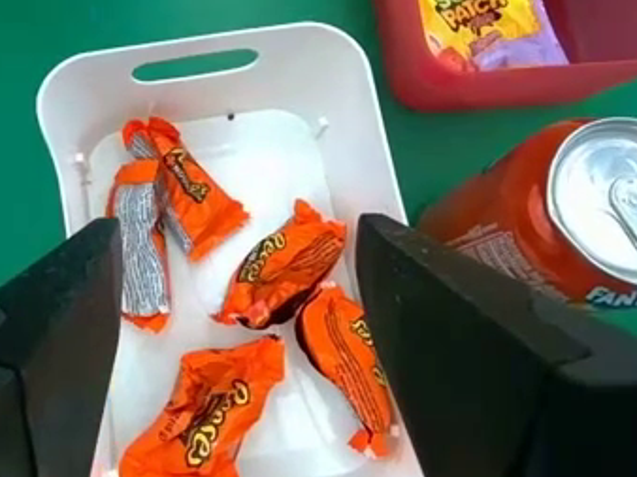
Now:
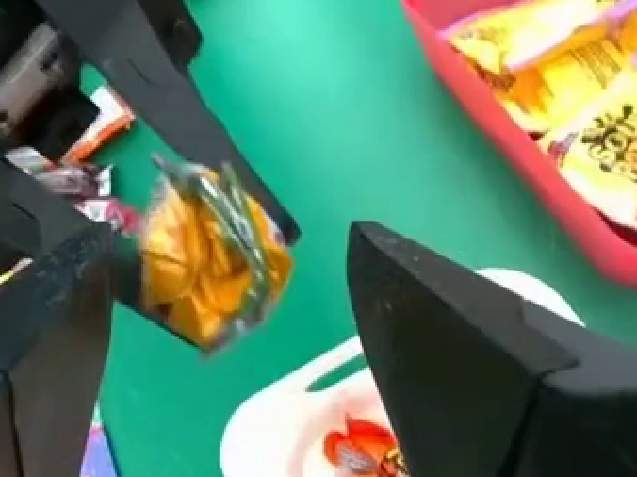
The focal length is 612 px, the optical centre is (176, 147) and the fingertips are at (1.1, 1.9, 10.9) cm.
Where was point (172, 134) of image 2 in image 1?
out of view
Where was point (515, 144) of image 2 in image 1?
out of view
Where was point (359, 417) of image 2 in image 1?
[162, 118]
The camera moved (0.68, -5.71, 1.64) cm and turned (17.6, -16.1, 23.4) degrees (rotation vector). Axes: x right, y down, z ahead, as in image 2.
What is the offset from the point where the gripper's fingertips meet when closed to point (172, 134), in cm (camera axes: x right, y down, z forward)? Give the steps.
In image 1: out of view, so can't triangulate
Depth ≈ 12.6 cm
Right of the camera = (x − centre x) × depth / focal length = (172 − 176) × 12.6 / 612 = -0.1 cm
Down from the camera = (y − centre y) × depth / focal length = (134 − 147) × 12.6 / 612 = -0.3 cm
Offset = (right, down, depth) − fingertips = (-0.1, -0.3, 12.6) − (1.1, 1.9, 10.9) = (-1.2, -2.2, 1.7) cm
Would closing now pinch that exact spot? no
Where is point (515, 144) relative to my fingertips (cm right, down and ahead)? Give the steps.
In image 1: out of view, so can't triangulate
Depth ≈ 27.9 cm
Right of the camera ≈ 15.6 cm
Down from the camera ≈ -0.2 cm
Offset = (right, down, depth) − fingertips = (15.6, -0.2, 27.9) − (1.1, 1.9, 10.9) = (14.5, -2.1, 17.0) cm
Would closing now pinch that exact spot? no
